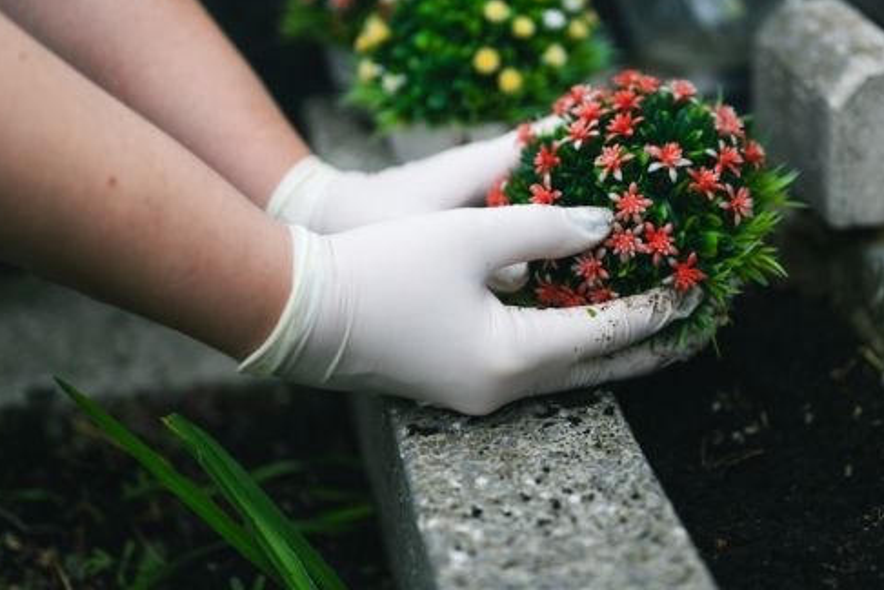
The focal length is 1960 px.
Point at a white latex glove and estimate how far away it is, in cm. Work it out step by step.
Position in the image: (452, 312)
Edges: (284, 312), (688, 312)
Size in the image = 688 − 284 = 404 px
Real size ≈ 18.6 cm
Distance = focal length × real size ÷ size in the image = 1960 × 18.6 ÷ 404 = 90.2 cm
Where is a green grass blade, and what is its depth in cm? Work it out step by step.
Position in the image: (171, 479)
Edges: (55, 377), (271, 569)
Size in the image = √((271 − 55)² + (569 − 377)²) = 289 px
Real size ≈ 13.8 cm
Distance = focal length × real size ÷ size in the image = 1960 × 13.8 ÷ 289 = 93.6 cm
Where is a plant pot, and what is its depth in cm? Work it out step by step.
Position in the image: (437, 139)
Edges: (388, 144), (508, 128)
Size in the image = √((508 − 388)² + (144 − 128)²) = 121 px
Real size ≈ 7.4 cm
Distance = focal length × real size ÷ size in the image = 1960 × 7.4 ÷ 121 = 119.9 cm
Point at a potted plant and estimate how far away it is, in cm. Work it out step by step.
Position in the image: (653, 195)
Edges: (522, 141), (773, 250)
Size in the image = √((773 − 522)² + (250 − 141)²) = 274 px
Real size ≈ 13.1 cm
Distance = focal length × real size ÷ size in the image = 1960 × 13.1 ÷ 274 = 93.7 cm
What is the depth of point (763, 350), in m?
1.064
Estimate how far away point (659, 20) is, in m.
1.493
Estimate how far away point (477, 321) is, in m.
0.903
